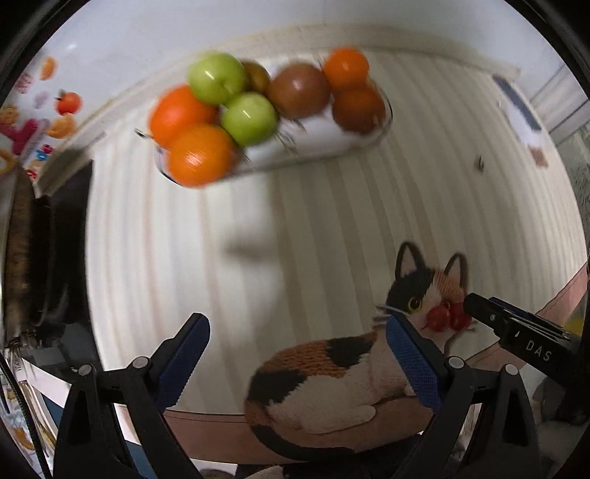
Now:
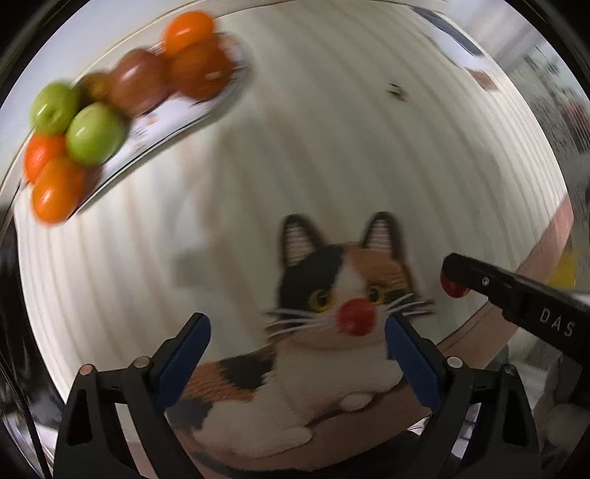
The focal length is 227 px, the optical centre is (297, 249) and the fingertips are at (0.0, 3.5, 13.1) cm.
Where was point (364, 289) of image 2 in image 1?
[441, 303]
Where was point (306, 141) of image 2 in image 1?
[421, 190]
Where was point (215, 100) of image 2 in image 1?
[364, 139]
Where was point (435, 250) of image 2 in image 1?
[485, 287]
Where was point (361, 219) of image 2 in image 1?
[447, 255]
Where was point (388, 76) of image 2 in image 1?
[476, 150]
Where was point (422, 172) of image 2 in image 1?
[486, 230]
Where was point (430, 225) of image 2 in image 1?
[485, 269]
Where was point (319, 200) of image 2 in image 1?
[424, 235]
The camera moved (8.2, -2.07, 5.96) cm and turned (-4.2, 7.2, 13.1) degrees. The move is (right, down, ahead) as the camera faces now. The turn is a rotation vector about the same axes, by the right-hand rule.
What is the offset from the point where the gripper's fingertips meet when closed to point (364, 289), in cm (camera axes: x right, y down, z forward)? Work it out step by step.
Match in image 1: (441, 303)
Lens distortion: too large to triangulate
Estimated depth ≈ 15.9 cm
Right of the camera ≈ 4.9 cm
Down from the camera ≈ 3.0 cm
Offset = (right, down, depth) - fingertips = (4.9, 3.0, 15.9) - (0.0, 3.5, 13.1) = (4.9, -0.5, 2.8) cm
Between the fingers? no
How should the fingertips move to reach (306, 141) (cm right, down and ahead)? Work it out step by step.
Match in image 1: (421, 190)
Lens distortion: too large to triangulate
Estimated depth ≈ 16.5 cm
Right of the camera ≈ 0.7 cm
Down from the camera ≈ -8.5 cm
Offset = (right, down, depth) - fingertips = (0.7, -8.5, 16.5) - (0.0, 3.5, 13.1) = (0.7, -12.0, 3.4) cm
Between the fingers? no
